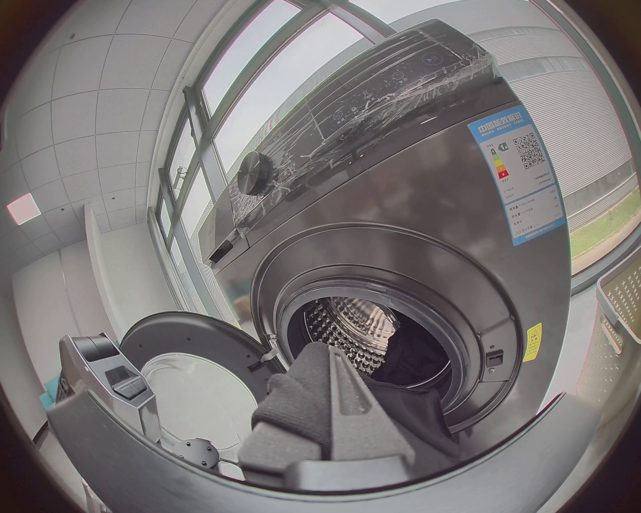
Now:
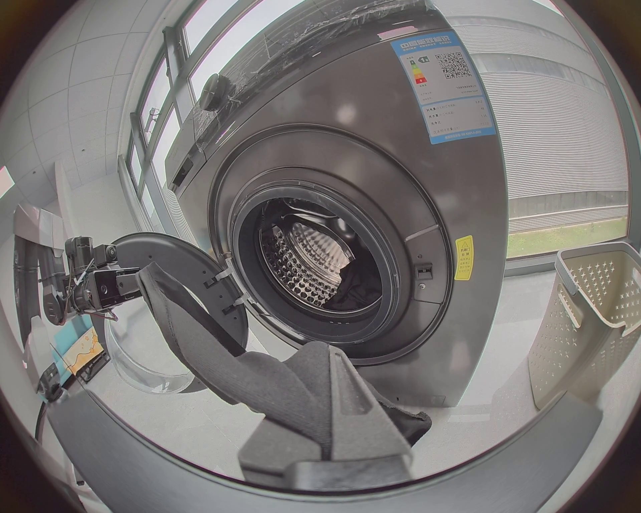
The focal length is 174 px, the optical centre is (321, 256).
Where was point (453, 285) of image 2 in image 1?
[521, 365]
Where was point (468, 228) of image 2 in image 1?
[538, 315]
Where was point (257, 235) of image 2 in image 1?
[302, 315]
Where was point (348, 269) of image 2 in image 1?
[397, 339]
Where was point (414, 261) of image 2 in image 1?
[486, 351]
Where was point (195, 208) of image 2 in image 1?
[236, 288]
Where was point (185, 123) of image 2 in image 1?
[221, 199]
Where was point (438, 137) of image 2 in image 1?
[520, 237]
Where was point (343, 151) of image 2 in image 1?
[418, 254]
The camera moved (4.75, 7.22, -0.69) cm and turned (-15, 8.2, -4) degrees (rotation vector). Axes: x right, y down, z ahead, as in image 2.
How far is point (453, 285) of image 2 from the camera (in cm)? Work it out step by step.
In image 1: (521, 365)
Lens distortion: too large to triangulate
Depth ≈ 17.4 cm
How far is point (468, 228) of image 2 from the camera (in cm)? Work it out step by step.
In image 1: (538, 315)
Lens distortion: too large to triangulate
Depth ≈ 14.1 cm
